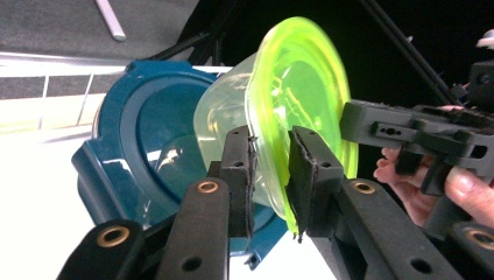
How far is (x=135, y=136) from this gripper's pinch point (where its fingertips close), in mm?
77

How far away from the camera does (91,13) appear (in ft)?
4.735

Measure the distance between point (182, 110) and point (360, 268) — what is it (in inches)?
5.63

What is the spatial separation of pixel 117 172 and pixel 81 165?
19mm

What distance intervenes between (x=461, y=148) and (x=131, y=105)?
18.9 cm

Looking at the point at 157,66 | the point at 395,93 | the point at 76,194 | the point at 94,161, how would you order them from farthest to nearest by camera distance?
the point at 395,93, the point at 76,194, the point at 157,66, the point at 94,161

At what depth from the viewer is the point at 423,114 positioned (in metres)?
0.172

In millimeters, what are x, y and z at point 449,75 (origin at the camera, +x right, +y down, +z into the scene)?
(744, -235, 915)

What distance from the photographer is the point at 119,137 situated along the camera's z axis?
133 millimetres

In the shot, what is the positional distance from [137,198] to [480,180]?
205 mm

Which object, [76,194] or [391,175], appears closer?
[391,175]

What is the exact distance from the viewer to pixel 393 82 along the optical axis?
0.996 m

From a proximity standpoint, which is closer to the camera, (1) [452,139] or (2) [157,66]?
(1) [452,139]

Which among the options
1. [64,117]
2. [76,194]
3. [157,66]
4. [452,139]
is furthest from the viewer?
[64,117]

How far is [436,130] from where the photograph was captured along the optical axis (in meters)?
0.151

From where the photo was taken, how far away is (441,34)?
896 millimetres

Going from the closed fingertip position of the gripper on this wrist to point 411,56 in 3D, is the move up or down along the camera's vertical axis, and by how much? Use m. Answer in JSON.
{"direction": "up", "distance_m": 0.318}

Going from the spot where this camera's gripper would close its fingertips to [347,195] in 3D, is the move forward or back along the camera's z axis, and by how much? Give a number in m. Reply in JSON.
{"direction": "back", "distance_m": 0.046}

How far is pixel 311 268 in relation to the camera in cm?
53.4

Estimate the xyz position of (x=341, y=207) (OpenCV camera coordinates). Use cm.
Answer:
(2.6, 1.8, 6.9)

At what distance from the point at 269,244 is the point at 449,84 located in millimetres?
1094

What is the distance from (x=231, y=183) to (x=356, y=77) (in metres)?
1.140

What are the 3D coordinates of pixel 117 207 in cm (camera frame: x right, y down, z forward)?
(-6.0, 3.1, 11.7)

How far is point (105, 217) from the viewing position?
0.119 metres

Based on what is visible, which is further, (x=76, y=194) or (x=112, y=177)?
(x=76, y=194)

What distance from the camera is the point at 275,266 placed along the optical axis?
0.480m

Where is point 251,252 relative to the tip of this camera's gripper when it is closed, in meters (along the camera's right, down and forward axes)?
(-0.007, 0.059, 0.034)
